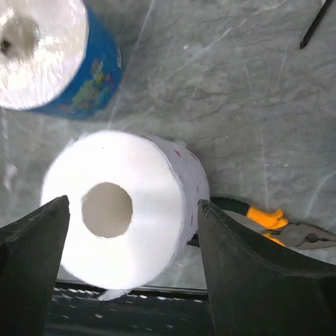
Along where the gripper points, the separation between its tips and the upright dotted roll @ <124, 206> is 0.035 metres.
